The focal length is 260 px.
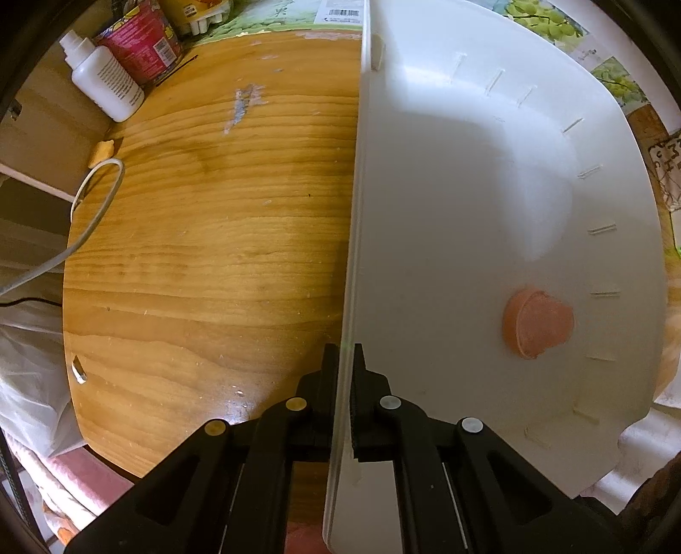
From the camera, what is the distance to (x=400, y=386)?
5.71 inches

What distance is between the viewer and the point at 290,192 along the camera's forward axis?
156 mm

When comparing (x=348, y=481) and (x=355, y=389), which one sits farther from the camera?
(x=348, y=481)

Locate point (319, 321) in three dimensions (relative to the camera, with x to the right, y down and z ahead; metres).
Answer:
(-0.013, 0.021, 0.153)

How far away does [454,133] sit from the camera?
0.514ft

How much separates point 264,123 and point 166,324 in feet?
0.52

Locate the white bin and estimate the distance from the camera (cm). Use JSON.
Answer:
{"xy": [446, 212], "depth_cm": 15.2}

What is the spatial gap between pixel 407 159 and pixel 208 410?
0.21m

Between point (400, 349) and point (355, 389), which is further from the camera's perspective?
point (400, 349)

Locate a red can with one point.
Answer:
(143,43)

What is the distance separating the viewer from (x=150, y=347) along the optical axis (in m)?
0.15

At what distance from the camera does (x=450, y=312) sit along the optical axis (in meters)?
0.15

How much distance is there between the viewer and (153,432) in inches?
5.62

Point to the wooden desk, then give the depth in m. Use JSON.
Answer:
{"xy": [204, 238], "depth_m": 0.153}

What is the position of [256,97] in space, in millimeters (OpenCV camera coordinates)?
(-66, -148, 160)

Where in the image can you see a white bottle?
[106, 80]

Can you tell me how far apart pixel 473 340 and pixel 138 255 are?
9.47 inches

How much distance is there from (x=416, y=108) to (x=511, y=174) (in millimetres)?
88

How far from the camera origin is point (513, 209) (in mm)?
155

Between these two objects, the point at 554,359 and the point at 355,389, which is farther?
the point at 554,359

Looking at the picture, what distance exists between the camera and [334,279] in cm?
15.5

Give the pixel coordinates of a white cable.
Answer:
(91, 227)
